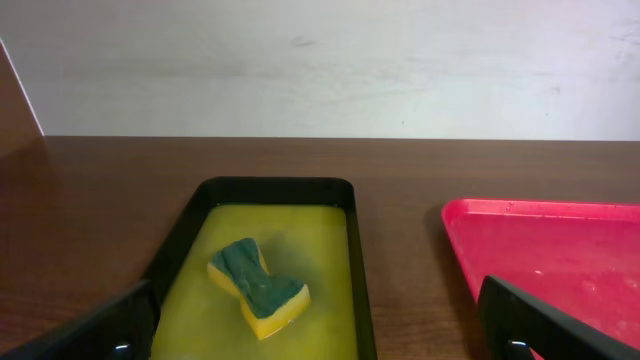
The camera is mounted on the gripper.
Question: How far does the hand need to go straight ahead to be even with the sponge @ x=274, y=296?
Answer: 0.124m.

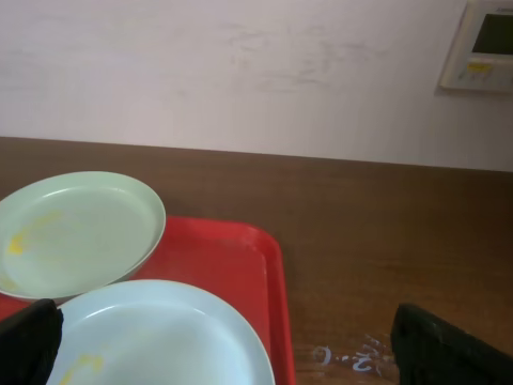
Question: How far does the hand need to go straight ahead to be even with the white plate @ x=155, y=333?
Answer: 0.134m.

